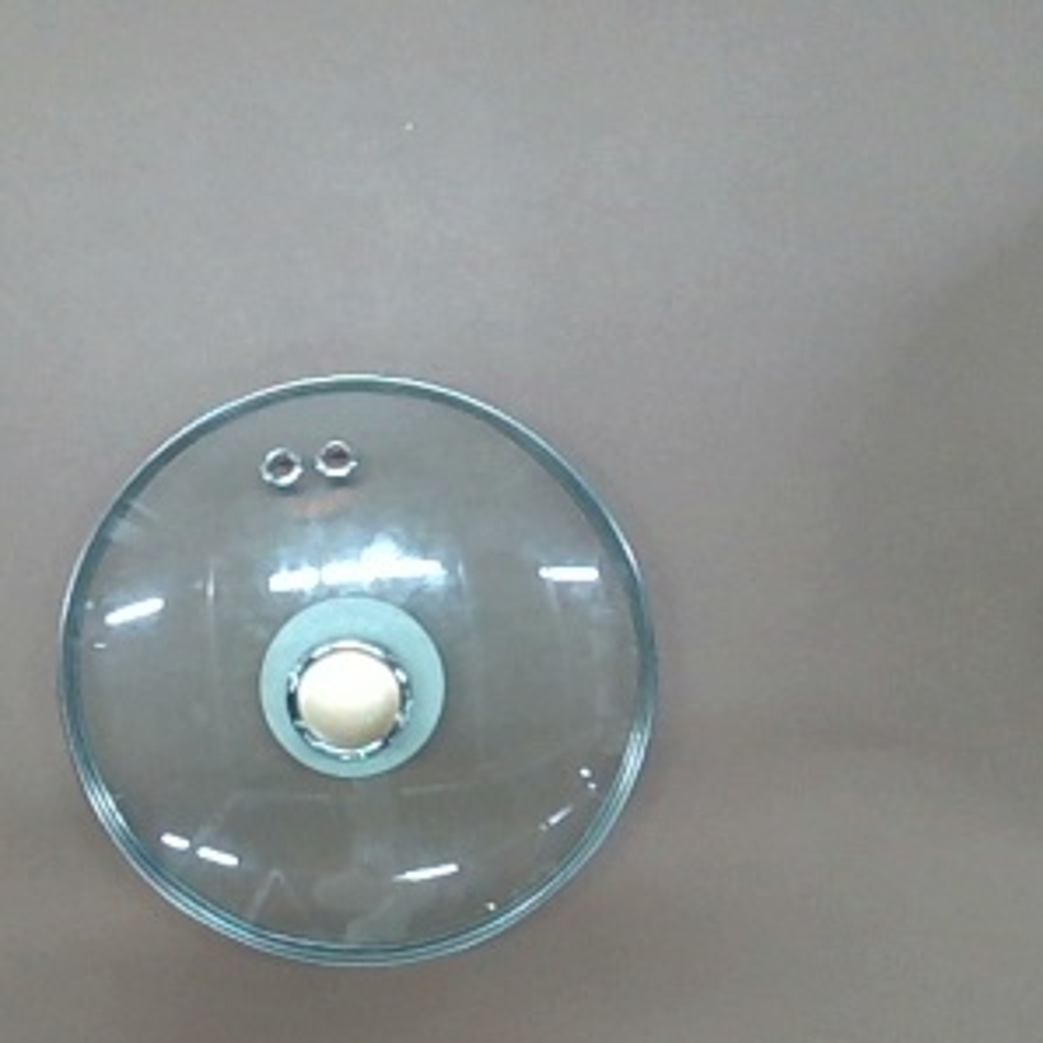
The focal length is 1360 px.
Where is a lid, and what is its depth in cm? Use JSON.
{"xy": [362, 645], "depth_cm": 49.7}
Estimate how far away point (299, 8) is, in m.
0.509
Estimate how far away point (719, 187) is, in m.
0.515
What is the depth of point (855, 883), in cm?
55.4
